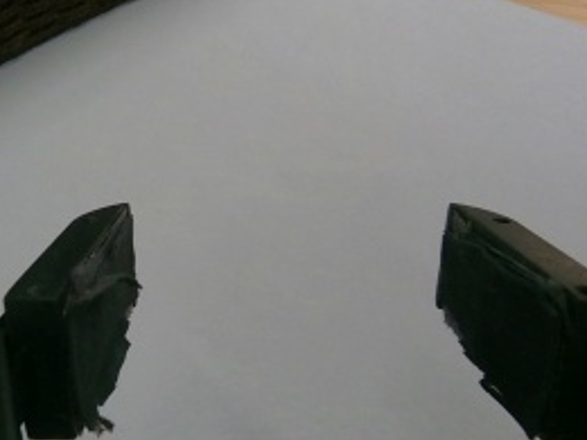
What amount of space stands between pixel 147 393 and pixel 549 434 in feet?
0.507

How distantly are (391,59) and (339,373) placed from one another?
21.5 centimetres

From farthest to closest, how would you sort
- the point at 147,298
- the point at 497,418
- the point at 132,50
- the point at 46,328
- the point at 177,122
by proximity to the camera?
1. the point at 132,50
2. the point at 177,122
3. the point at 147,298
4. the point at 497,418
5. the point at 46,328

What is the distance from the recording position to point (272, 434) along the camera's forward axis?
0.185m

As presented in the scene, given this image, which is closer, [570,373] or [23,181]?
[570,373]

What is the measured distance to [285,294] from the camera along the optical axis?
221 mm

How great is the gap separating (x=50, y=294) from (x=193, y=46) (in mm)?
299

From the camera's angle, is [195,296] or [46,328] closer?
[46,328]

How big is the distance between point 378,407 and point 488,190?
5.10 inches

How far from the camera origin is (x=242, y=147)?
276 millimetres

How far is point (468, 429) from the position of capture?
190mm

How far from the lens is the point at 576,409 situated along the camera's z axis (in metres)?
0.075

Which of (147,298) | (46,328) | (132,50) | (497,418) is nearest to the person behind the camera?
(46,328)

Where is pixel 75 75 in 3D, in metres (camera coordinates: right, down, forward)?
(-0.146, -0.097, 0.313)

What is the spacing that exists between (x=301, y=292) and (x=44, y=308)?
162 mm

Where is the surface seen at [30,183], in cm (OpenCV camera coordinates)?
(-14.5, -2.0, 25.5)

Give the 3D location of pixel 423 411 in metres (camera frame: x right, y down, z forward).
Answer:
(0.049, 0.073, 0.193)

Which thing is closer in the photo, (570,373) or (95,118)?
(570,373)

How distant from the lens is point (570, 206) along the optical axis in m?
0.257

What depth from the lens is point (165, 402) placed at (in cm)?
19.0

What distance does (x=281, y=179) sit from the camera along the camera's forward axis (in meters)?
0.262

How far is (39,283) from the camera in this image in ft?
0.230

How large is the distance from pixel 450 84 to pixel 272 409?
225 mm
